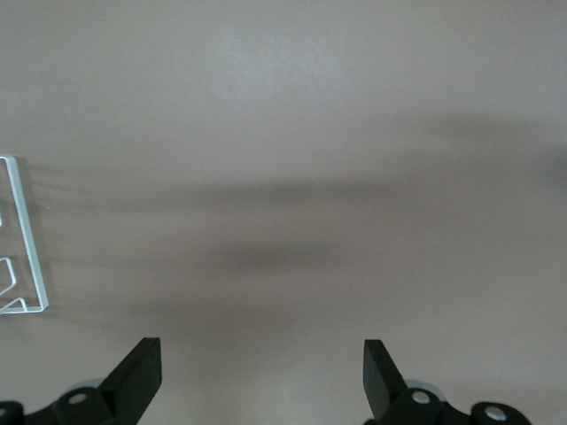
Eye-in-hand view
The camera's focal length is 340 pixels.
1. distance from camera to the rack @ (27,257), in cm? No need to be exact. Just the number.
49
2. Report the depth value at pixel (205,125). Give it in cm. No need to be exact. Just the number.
45
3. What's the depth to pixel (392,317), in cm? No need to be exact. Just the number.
54
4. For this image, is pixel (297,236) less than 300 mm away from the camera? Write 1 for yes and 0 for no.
0
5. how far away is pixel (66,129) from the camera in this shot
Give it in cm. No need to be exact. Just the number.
45
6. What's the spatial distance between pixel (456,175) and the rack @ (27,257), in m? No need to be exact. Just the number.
0.63
